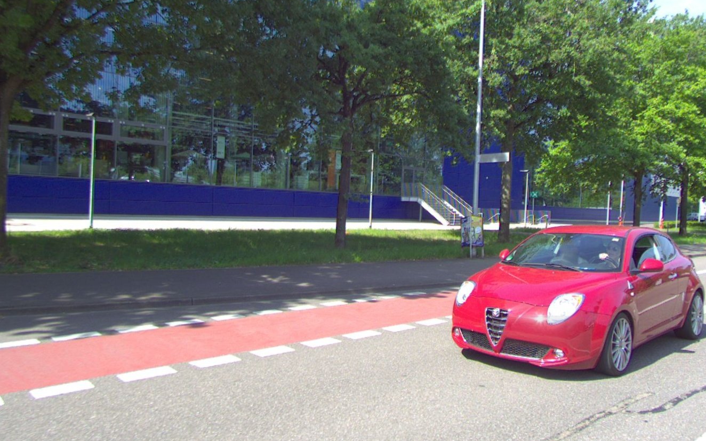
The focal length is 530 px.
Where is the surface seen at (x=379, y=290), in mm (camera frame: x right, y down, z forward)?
(537, 1374, 10780)

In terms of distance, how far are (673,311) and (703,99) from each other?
3374 centimetres

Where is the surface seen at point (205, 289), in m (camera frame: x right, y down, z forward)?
(-2.68, 1.20, 9.50)

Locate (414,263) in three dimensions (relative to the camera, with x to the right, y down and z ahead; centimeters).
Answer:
(163, 112, 1433)

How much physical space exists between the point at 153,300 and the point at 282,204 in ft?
80.8

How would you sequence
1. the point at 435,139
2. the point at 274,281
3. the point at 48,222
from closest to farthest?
the point at 274,281
the point at 435,139
the point at 48,222

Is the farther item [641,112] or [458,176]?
[458,176]

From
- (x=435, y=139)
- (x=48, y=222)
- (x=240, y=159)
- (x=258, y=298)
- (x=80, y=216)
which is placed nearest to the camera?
(x=258, y=298)

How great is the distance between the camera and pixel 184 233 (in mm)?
18883

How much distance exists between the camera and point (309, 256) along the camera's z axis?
44.5ft

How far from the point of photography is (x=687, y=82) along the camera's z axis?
31.0 metres

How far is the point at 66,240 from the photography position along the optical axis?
51.4ft

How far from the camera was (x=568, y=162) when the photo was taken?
112ft

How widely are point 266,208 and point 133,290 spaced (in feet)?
76.2

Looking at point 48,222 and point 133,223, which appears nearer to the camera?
point 48,222

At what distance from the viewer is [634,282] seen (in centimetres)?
562

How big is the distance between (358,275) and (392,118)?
1210 cm

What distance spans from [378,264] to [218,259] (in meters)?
4.04

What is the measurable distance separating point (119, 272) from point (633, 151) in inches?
1172

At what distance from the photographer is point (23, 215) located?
23.0 metres

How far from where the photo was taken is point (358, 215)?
37398mm

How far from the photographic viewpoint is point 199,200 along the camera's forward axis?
2911 cm
